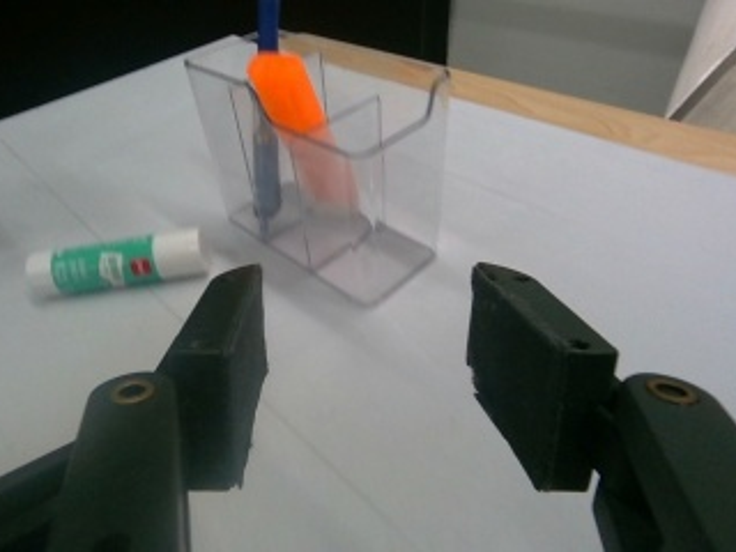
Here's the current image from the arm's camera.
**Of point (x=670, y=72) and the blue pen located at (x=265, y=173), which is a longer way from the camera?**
point (x=670, y=72)

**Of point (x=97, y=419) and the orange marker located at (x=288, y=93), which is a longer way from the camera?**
orange marker located at (x=288, y=93)

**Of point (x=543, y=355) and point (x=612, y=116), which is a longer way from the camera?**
point (x=612, y=116)

